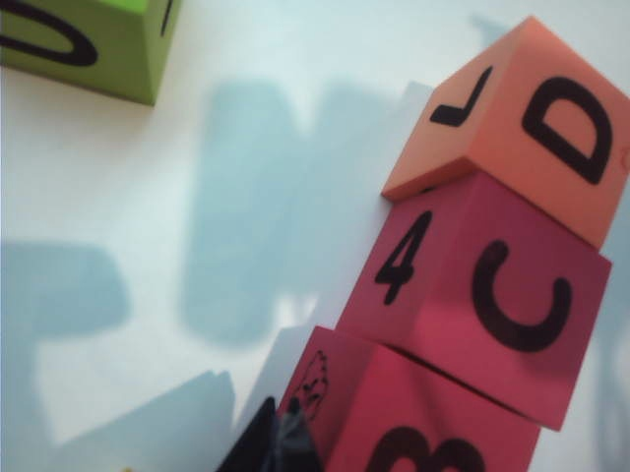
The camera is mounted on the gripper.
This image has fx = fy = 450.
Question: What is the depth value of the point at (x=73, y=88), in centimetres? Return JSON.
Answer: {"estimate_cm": 13.1}

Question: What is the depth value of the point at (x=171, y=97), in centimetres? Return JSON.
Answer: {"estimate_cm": 14.0}

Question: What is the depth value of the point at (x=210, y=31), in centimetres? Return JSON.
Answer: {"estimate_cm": 14.6}

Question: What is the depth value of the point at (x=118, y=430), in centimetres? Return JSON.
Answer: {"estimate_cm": 12.5}

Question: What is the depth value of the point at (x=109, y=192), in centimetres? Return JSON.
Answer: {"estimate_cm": 13.1}

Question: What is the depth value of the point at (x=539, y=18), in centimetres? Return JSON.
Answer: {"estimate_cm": 19.4}

